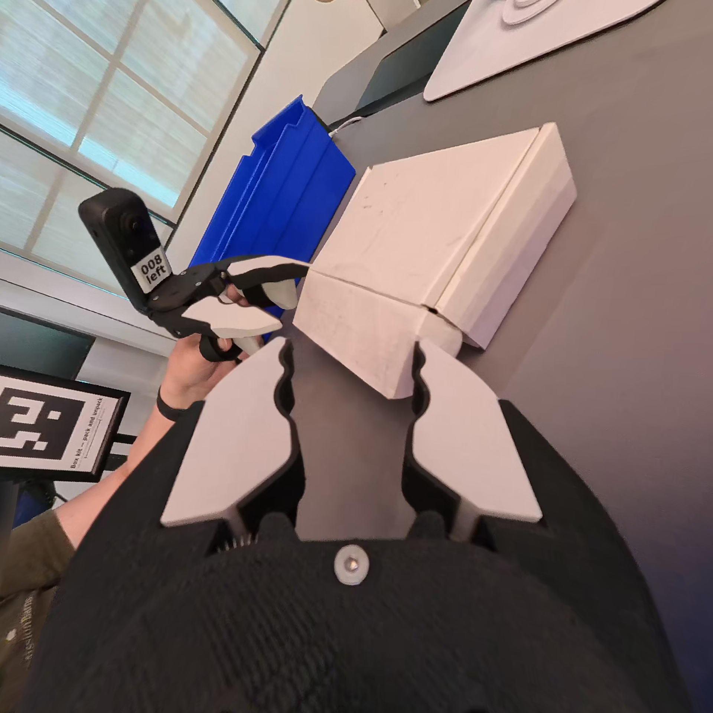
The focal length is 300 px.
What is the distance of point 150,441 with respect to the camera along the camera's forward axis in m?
0.383

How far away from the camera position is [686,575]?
0.338ft

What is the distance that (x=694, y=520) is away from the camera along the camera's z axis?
10.6 centimetres

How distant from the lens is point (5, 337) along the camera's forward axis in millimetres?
1081

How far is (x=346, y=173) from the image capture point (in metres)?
0.392

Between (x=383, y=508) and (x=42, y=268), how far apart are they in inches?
121.73

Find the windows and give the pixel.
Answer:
(96, 96)

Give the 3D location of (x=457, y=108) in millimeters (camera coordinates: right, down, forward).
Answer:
(98, -240, 290)

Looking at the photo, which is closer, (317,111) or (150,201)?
(317,111)

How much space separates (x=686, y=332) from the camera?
0.124 metres

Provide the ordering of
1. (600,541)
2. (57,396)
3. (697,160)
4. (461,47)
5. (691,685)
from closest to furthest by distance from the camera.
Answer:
1. (600,541)
2. (691,685)
3. (697,160)
4. (461,47)
5. (57,396)

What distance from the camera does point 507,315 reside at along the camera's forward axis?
18.2 centimetres

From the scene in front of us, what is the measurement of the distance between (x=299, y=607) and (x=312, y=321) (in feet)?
0.680

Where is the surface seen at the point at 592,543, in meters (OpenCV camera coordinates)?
(0.045, 0.036, 0.057)

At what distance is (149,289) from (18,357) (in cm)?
135.2

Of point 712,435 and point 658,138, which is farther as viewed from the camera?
point 658,138

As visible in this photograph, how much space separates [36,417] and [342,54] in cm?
342.1

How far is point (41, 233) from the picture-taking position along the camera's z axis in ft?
6.970
